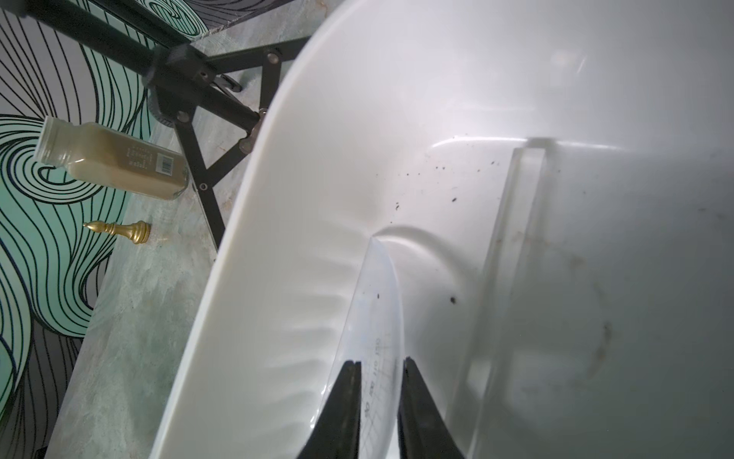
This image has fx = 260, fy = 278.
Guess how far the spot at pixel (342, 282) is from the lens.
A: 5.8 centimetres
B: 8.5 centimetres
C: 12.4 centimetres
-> C: 12.4 centimetres
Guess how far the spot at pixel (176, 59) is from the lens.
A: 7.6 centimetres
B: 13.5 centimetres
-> B: 13.5 centimetres
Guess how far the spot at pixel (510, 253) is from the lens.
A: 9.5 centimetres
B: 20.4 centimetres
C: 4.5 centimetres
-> A: 9.5 centimetres
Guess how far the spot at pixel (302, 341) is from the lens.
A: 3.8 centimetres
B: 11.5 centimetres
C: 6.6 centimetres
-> B: 11.5 centimetres
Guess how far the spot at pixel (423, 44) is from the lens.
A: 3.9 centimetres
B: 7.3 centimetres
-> B: 7.3 centimetres
